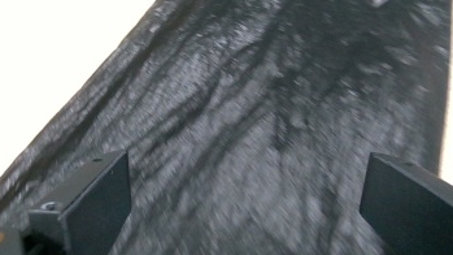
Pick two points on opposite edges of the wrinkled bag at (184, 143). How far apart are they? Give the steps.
True size ≈ 24.6 cm
Opposite edges: (30, 143), (440, 143)
Apparent size = 440 − 30 = 410 px
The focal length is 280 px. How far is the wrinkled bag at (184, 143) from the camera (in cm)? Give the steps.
Depth = focal length × true size / apparent size = 280 × 24.6 / 410 = 16.8 cm
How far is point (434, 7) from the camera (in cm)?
23.4
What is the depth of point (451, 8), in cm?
23.3
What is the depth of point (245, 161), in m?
0.177
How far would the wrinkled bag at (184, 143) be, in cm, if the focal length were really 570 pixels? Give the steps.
Depth = focal length × true size / apparent size = 570 × 24.6 / 410 = 34.2 cm
